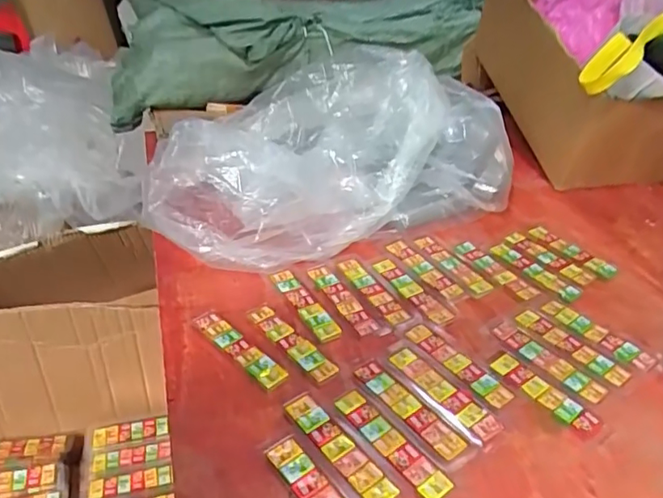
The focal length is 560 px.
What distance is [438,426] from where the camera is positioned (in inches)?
18.77

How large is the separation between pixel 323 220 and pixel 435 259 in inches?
5.80

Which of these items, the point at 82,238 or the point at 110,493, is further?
the point at 82,238

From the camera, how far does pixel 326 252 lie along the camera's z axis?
26.59 inches

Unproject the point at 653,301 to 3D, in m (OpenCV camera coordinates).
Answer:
(0.376, 0.062, 0.649)

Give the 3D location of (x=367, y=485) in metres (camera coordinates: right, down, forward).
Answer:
(0.028, 0.184, 0.431)

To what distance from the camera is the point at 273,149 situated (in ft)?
2.33

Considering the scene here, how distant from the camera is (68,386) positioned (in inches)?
29.97

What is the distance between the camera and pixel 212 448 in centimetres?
45.9

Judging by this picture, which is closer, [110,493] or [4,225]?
[110,493]

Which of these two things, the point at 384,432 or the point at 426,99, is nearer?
the point at 384,432

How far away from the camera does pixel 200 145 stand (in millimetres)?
670

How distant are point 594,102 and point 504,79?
1.139ft

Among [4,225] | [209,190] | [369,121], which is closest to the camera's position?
[209,190]

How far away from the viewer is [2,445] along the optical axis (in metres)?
0.78

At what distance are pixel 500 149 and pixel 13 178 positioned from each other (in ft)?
3.92

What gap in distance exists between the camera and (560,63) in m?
0.86

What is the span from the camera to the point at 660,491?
0.44 m

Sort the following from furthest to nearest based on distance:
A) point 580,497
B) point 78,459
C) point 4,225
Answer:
point 4,225
point 78,459
point 580,497

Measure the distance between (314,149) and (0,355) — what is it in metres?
0.49

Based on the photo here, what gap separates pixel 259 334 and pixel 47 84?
114.8 centimetres

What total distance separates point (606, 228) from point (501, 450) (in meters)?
0.45

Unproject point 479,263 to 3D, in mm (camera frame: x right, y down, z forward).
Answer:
(181, 17, 682)
